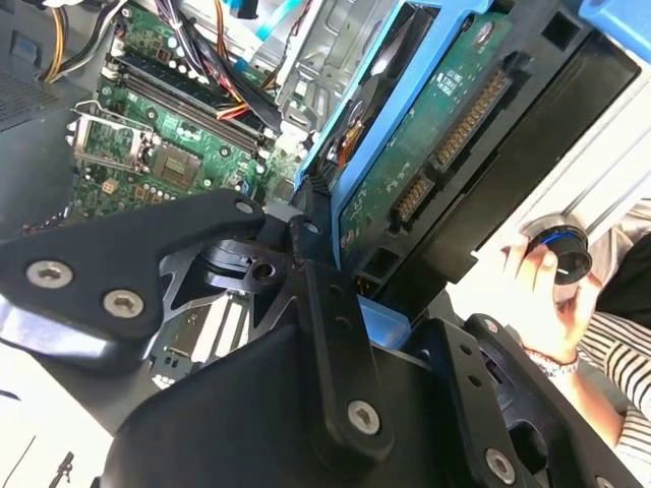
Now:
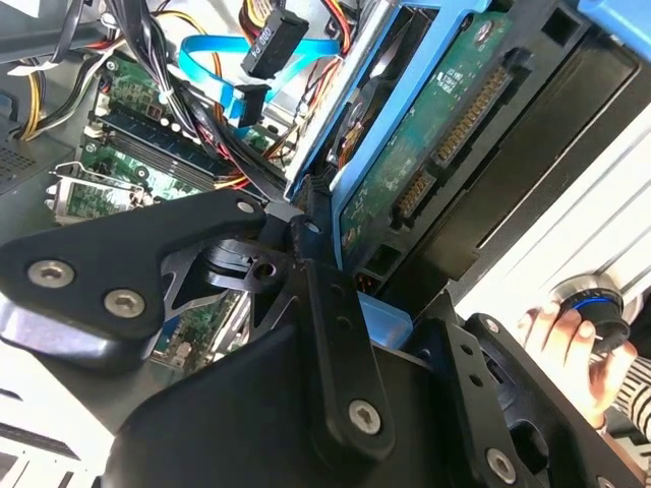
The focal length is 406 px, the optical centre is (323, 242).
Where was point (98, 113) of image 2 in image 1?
[114, 54]
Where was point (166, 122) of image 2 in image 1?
[174, 64]
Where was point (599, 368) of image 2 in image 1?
[569, 303]
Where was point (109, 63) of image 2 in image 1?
[124, 10]
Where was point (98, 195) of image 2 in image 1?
[112, 137]
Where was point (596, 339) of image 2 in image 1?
[561, 271]
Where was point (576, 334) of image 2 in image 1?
[541, 264]
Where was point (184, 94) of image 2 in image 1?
[191, 29]
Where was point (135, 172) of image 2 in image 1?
[146, 114]
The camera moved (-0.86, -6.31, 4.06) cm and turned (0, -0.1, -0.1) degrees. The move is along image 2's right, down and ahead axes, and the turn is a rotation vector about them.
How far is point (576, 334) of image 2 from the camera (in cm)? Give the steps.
Match in image 1: (541, 264)
Lens distortion: small
With the camera's turn undone = (541, 264) rotated by (0, 0.1, 0.1) degrees = (542, 264)
Disparity in y = 264 - 334 = -70 px
Pixels from centre = 264 - 242 = 22 px
Depth = (focal length × move down - pixels from centre × move ahead) / disparity = (406 × (-6.31) - 22 × 4.06) / (-70) = (-2561.86 - 89.32) / (-70) = -2651.18 / (-70) = 37.9 cm
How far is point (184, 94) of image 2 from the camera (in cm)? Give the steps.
Match in image 1: (191, 29)
Lens distortion: small
With the camera's turn undone = (191, 29) rotated by (0, 0.1, 0.1) degrees = (192, 29)
Disparity in y = 29 - 94 = -65 px
Pixels from centre = 29 - 242 = -213 px
Depth = (focal length × move down - pixels from centre × move ahead) / disparity = (406 × (-6.31) - (-213) × 4.06) / (-65) = (-2561.86 - (-864.78)) / (-65) = -1697.08 / (-65) = 26.1 cm
